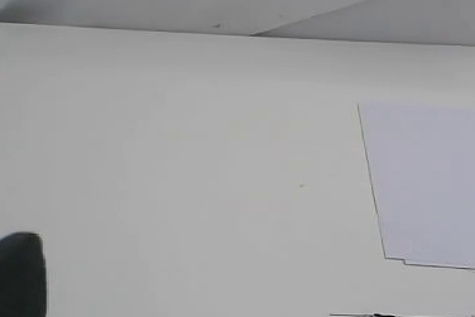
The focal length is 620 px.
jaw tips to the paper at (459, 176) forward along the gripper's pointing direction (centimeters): 35
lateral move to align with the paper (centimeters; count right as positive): 15
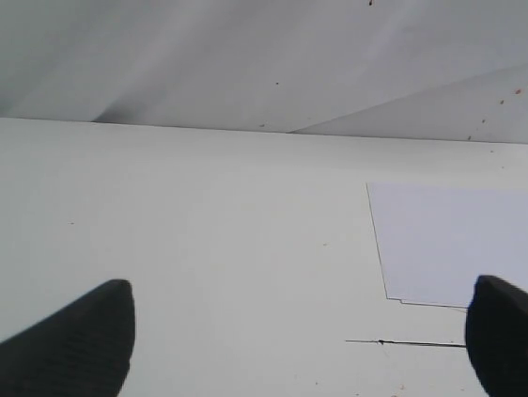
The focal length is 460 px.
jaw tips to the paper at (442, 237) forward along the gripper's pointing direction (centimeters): 35
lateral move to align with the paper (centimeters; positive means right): 15
